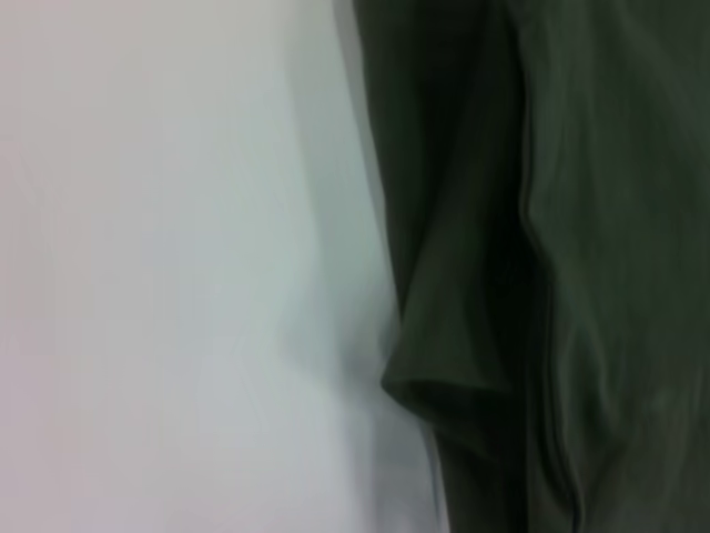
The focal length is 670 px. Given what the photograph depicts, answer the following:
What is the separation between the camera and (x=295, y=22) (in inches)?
8.11

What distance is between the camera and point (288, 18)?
20.5 cm
